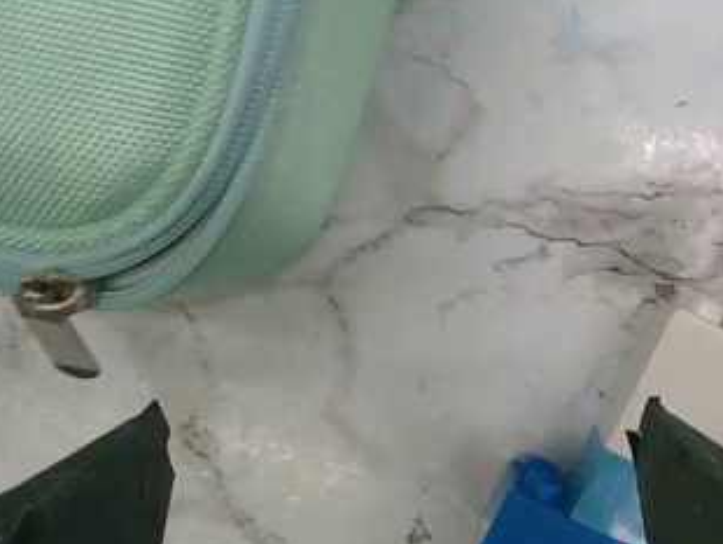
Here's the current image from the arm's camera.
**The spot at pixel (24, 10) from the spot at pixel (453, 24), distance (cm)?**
11.9

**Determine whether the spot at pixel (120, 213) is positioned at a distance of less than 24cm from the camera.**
yes

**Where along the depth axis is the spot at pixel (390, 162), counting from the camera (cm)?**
25.3

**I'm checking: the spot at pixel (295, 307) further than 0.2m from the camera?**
yes

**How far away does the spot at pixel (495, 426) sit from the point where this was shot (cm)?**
25.0

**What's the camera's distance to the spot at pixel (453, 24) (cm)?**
24.8

